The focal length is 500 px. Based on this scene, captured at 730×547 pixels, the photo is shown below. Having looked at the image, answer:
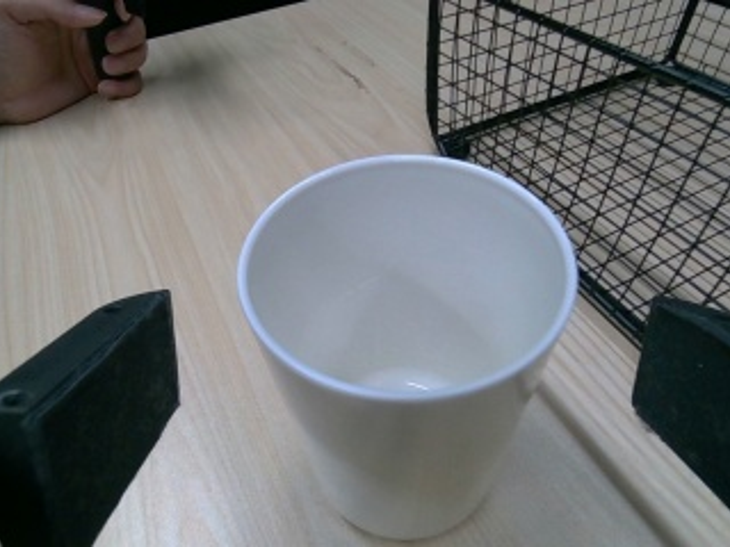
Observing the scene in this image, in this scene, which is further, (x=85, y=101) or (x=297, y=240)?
(x=85, y=101)

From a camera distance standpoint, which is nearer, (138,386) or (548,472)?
(138,386)

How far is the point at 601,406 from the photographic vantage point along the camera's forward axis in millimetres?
192

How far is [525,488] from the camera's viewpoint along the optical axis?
0.172 meters

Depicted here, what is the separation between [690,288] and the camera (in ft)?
0.749

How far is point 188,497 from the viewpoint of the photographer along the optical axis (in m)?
0.175

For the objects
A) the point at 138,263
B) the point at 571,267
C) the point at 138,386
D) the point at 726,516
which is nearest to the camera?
the point at 138,386

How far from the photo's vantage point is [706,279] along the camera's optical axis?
0.759 ft

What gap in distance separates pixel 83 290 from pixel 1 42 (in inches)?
7.65

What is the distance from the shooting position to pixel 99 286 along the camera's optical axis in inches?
9.75

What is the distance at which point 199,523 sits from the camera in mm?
169

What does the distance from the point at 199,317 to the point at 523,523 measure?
159 millimetres

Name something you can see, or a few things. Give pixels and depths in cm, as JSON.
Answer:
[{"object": "cup", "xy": [404, 343], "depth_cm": 18.0}]

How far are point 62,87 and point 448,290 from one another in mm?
358

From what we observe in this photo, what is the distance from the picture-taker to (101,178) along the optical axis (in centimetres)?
31.0

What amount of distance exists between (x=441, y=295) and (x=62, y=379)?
116mm

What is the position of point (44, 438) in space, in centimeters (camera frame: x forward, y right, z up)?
(5.8, -3.8, -2.0)

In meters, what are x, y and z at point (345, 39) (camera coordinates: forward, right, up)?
(0.436, -0.017, 0.206)
